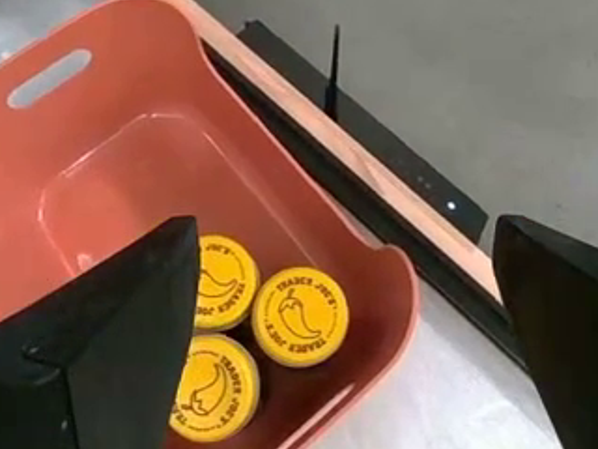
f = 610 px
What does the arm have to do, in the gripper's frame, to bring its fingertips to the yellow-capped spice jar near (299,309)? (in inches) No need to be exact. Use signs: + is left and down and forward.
0, 6, 7
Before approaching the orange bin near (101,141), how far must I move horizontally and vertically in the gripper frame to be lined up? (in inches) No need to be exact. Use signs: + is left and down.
6, 4
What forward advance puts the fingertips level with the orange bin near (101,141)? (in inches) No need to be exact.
13
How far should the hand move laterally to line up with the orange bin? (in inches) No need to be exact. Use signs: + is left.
6
